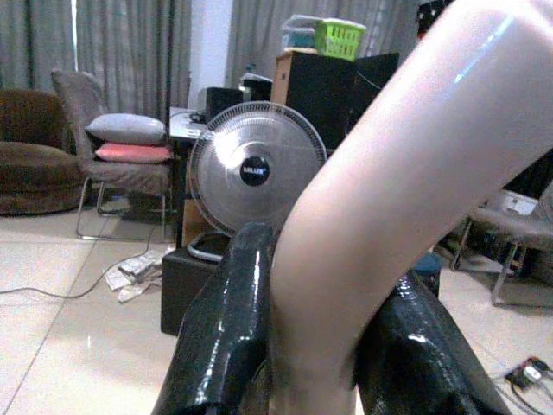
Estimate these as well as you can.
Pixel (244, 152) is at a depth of 1080mm.
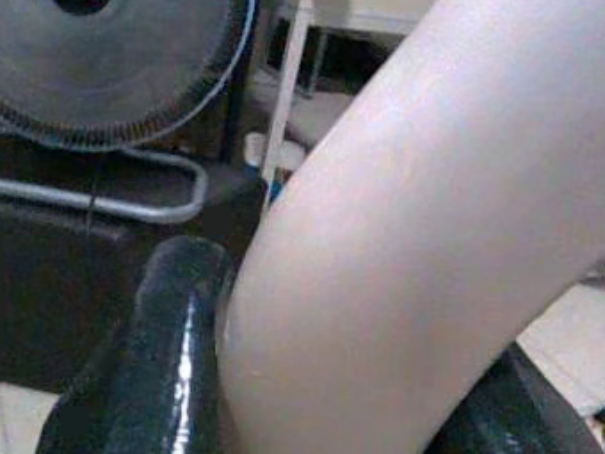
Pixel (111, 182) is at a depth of 1022mm.
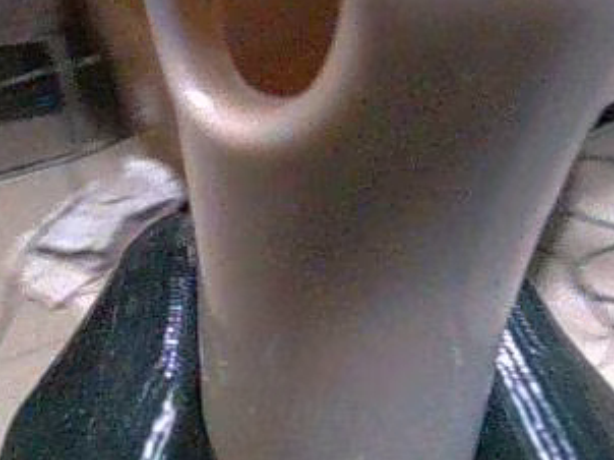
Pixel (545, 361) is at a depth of 71mm.
